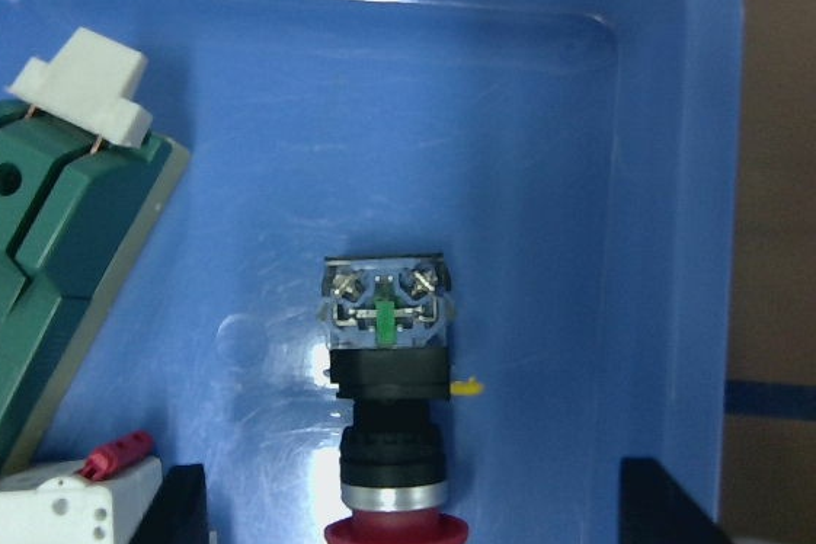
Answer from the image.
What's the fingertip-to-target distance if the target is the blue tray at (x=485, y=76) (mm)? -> 122
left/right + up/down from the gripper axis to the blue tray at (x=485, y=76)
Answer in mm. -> 28 right, then 101 up
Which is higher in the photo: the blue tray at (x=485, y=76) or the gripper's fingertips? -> the blue tray at (x=485, y=76)
